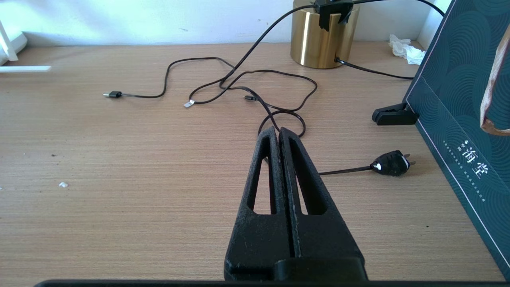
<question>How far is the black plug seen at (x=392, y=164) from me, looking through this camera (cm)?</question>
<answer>32.2</answer>
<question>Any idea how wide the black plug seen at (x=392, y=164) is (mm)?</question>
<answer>30</answer>
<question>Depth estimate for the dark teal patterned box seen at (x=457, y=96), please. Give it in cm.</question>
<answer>30.5</answer>
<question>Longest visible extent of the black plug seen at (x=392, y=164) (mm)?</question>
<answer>45</answer>
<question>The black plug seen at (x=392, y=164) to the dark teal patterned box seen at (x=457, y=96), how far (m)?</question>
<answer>0.111</answer>
